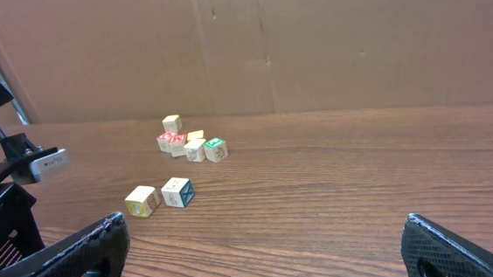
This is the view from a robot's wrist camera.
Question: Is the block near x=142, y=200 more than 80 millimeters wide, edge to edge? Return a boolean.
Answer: False

